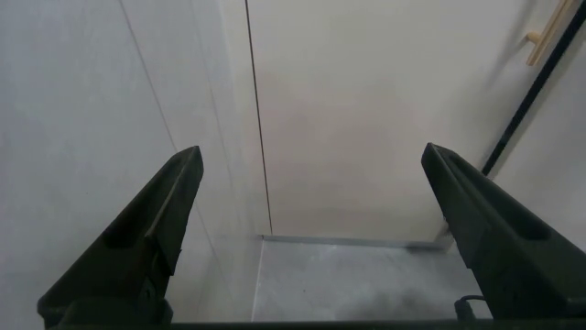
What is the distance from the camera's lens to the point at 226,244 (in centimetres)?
46.3

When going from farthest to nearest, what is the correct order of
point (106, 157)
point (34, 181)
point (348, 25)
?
point (348, 25) → point (106, 157) → point (34, 181)

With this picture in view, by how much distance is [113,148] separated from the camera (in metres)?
0.19

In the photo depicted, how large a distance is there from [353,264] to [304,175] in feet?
0.93

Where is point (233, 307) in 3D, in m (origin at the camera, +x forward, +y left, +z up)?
(0.496, 0.100, -0.232)

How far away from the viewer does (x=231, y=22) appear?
0.44 metres

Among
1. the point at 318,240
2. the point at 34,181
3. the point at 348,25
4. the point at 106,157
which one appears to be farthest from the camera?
the point at 318,240

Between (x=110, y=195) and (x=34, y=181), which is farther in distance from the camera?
(x=110, y=195)

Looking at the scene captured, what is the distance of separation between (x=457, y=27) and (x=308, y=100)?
0.25 m

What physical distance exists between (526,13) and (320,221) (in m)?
0.56

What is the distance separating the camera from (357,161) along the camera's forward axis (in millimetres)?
619

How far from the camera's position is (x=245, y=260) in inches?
23.48

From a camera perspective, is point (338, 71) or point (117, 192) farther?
point (338, 71)

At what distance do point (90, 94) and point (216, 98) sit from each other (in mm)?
248

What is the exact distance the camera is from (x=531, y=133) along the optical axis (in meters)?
0.56

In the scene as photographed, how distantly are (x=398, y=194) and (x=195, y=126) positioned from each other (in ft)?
1.66

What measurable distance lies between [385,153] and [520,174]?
30.6 cm

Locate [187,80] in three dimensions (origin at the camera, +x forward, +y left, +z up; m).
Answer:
(0.308, 0.109, 0.092)

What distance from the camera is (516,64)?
0.47m

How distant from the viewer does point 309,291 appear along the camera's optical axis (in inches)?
27.94

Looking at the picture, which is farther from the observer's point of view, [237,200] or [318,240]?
[318,240]

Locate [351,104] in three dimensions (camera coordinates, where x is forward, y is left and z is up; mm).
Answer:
(528, -103, 115)

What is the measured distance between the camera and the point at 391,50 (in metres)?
0.46
